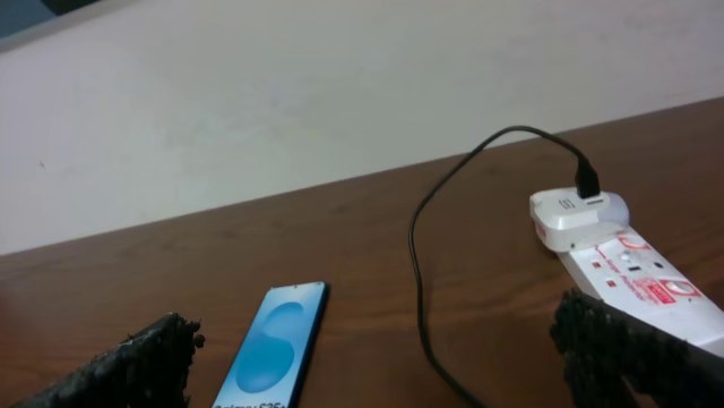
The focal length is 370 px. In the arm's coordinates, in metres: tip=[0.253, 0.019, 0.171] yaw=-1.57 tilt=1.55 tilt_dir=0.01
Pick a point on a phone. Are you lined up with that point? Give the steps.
Phone: at (265, 379)
Spot straight below the gripper: below the image
Error right in the image ≈ -0.124 m
Error up in the image ≈ 0.138 m
Image right, in the arm's axes = (cos(yaw), sin(yaw)) = (cos(-1.57), sin(-1.57)) = (0.001, -1.000)
Image up, in the arm's axes = (-sin(yaw), cos(yaw)) = (1.000, 0.001)
Move = error right × image right + error up × image up = -0.124 × (0.001, -1.000) + 0.138 × (1.000, 0.001) = (0.138, 0.124) m
New position = tip + move = (0.253, 0.019) + (0.138, 0.124) = (0.391, 0.143) m
Length of the move = √(0.138² + 0.124²) = 0.186 m
Lined up (within 0.02 m)? 0.186 ≥ 0.02, so no
